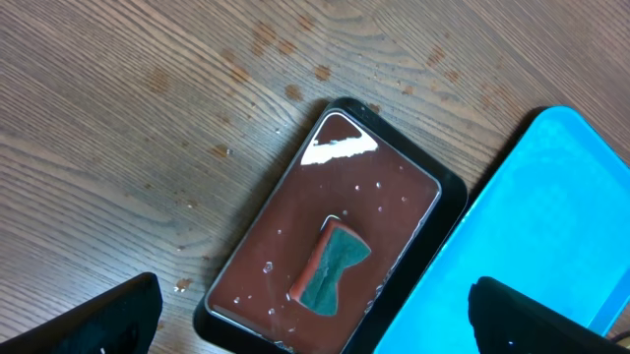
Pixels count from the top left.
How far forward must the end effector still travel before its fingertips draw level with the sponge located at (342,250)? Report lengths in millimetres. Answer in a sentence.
Along the tool axis, the sponge located at (342,250) sits beyond the tool tip by 206 mm.
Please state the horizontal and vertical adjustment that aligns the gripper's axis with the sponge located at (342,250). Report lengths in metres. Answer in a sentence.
Aligning the claw with the sponge located at (342,250) in the gripper frame takes 0.028 m to the right and 0.151 m down.
